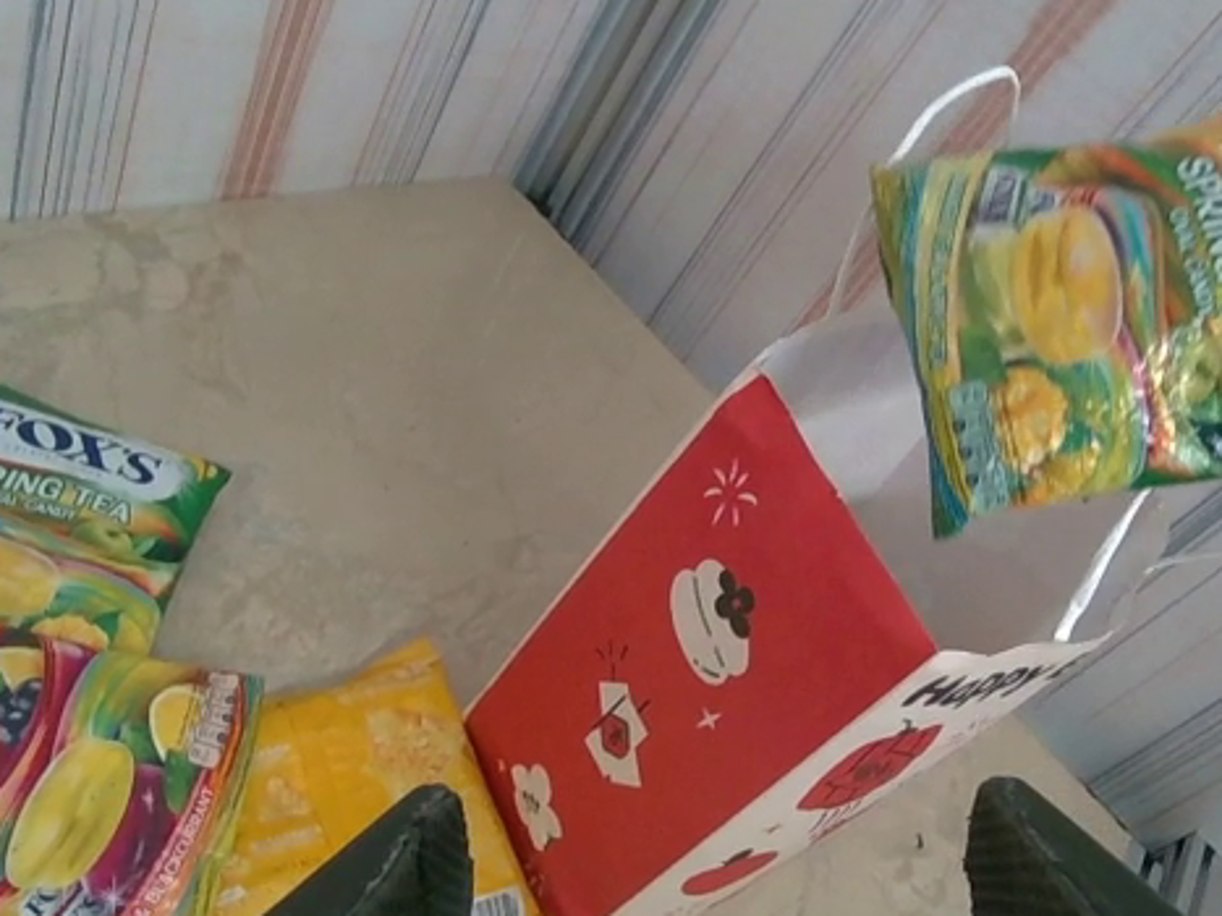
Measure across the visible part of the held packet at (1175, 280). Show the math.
Physical size ~ 10.8 cm
Edges: (1149, 140), (1213, 477)
Apparent size = sqrt((1213 - 1149)**2 + (477 - 140)**2) = 343 px
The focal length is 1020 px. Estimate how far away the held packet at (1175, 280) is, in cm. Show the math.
Depth = focal length * physical size / apparent size = 1020 * 10.8 / 343 = 32.1 cm
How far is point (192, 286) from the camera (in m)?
0.581
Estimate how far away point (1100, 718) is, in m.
0.778
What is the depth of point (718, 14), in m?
0.775
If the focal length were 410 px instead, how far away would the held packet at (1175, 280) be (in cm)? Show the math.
Depth = focal length * physical size / apparent size = 410 * 10.8 / 343 = 12.9 cm
